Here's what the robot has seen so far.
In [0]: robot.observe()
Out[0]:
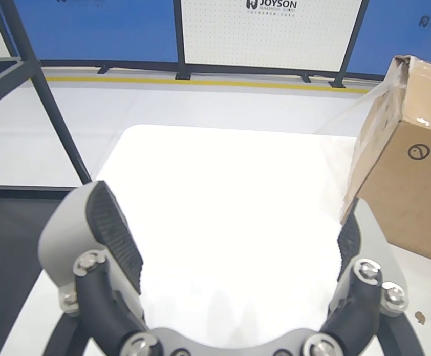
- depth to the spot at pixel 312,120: 6 feet
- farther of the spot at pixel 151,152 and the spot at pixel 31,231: The spot at pixel 31,231
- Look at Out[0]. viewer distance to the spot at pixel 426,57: 7 feet
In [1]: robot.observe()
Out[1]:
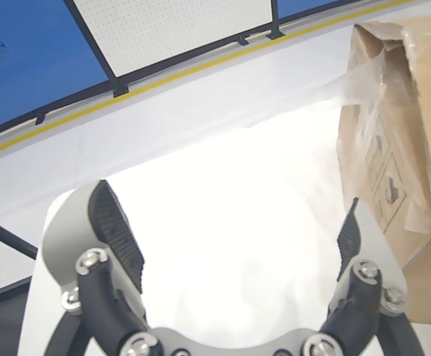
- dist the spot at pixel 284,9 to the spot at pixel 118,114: 6 feet
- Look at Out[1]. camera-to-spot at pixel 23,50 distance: 6 feet
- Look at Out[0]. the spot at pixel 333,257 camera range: 1 foot
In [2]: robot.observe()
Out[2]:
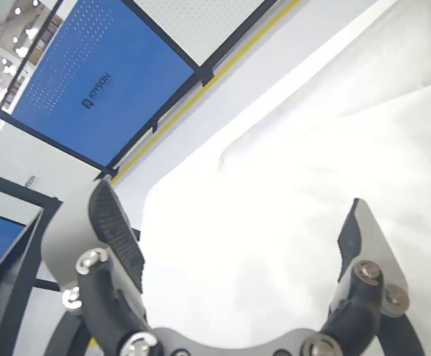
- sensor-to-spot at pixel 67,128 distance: 8 feet
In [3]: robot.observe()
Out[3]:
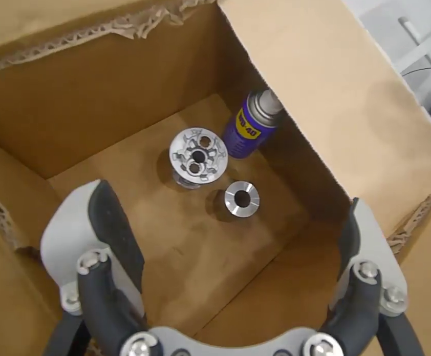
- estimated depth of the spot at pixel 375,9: 6 feet
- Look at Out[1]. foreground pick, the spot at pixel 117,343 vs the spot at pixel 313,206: The spot at pixel 117,343
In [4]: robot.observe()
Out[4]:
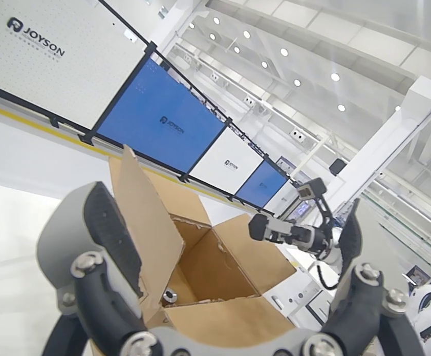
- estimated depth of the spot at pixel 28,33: 6 feet
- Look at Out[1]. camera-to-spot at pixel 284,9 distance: 7 feet
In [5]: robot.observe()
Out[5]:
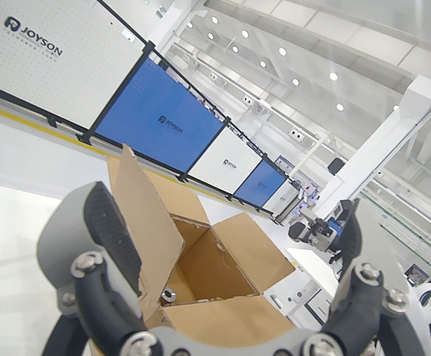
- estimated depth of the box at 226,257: 2 feet
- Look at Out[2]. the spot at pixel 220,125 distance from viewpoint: 6 feet
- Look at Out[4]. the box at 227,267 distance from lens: 2 feet
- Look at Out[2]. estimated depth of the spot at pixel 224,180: 1 foot
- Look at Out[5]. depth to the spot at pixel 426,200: 27 feet
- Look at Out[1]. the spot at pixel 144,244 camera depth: 1 foot
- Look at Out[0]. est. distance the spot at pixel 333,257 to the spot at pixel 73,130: 6 feet
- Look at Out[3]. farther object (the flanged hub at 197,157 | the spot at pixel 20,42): The flanged hub at 197,157
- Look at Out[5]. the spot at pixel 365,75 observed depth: 26 feet
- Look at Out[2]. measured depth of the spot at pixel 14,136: 7 feet
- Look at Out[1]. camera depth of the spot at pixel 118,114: 6 feet
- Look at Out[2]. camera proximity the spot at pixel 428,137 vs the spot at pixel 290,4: The spot at pixel 428,137
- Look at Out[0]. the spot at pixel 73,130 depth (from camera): 6 feet
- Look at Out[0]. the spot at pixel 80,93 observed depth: 7 feet
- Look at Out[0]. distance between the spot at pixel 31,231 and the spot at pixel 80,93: 6 feet
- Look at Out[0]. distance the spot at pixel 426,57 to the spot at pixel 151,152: 10 feet
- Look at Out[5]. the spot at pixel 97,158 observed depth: 8 feet
